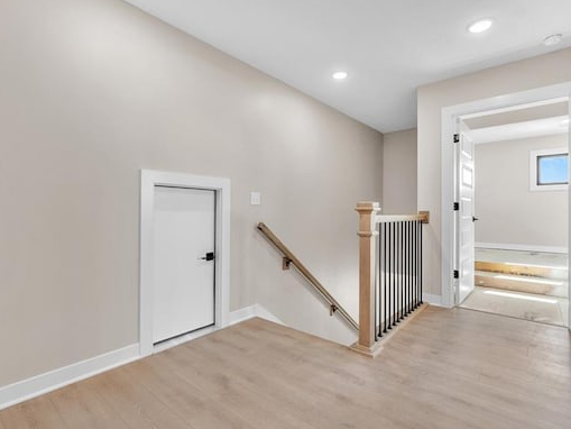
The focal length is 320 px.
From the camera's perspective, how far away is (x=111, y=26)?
7.12 feet

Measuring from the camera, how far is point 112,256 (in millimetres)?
2162

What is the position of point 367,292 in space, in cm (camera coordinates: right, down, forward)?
(60, 57, 227)

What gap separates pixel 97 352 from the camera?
6.83 ft

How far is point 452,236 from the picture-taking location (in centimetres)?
328

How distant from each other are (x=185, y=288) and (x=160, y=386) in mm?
858

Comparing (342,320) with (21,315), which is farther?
(342,320)

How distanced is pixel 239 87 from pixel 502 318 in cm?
331

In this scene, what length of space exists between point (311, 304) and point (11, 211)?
2.93 m

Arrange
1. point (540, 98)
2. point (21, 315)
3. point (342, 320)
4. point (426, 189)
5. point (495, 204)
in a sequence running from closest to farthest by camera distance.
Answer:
point (21, 315), point (540, 98), point (426, 189), point (342, 320), point (495, 204)

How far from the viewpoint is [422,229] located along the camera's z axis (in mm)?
3504

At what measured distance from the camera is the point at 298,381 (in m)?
1.89

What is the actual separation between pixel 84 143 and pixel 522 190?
7.40 m

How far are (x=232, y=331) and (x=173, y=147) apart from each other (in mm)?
1588

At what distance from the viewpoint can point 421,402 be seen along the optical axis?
166 cm

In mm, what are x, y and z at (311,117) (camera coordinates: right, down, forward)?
(328, -1217, 3954)

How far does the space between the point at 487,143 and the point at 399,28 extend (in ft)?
18.0

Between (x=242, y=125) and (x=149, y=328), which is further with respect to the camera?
(x=242, y=125)

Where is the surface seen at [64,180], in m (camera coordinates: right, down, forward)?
(-1.34, -0.21, 1.96)

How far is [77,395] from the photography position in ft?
5.98

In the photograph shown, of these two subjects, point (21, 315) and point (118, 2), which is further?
point (118, 2)

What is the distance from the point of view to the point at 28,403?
1758mm

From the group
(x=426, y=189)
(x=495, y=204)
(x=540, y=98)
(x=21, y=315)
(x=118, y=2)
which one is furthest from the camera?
(x=495, y=204)
